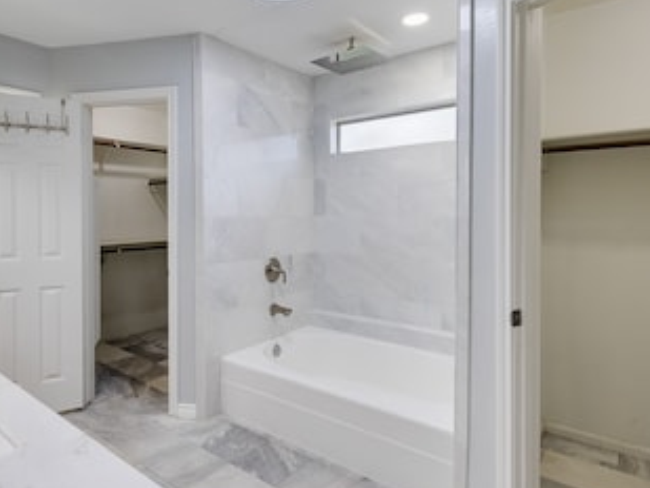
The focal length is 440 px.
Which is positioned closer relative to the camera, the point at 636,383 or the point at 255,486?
the point at 255,486

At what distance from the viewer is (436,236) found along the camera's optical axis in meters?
3.01

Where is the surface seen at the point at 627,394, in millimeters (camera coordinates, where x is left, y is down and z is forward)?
(-1522, 767, 2613)

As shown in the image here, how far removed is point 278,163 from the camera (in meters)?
3.20

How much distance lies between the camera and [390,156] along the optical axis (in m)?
3.14

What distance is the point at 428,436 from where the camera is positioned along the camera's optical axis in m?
2.09

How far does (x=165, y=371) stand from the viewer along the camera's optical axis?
11.6 ft

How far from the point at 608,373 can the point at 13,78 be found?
383cm

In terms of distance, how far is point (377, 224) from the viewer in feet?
10.6

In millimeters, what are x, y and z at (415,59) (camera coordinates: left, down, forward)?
(-563, -1244, 3045)

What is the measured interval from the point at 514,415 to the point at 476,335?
284mm

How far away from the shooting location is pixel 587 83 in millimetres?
2269

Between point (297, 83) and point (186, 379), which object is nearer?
point (186, 379)

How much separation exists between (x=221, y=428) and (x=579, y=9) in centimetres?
291

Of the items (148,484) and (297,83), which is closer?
(148,484)

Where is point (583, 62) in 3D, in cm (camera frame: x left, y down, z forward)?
(-119, -88, 228)

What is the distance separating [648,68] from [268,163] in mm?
2063

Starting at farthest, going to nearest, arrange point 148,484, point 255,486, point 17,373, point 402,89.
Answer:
point 402,89, point 17,373, point 255,486, point 148,484

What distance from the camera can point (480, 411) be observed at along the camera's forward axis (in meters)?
1.79

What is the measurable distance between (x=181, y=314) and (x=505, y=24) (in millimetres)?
2223

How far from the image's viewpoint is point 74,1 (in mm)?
2067

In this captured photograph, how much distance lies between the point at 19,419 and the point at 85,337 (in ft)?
6.84

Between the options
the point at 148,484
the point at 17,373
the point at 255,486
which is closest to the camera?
the point at 148,484
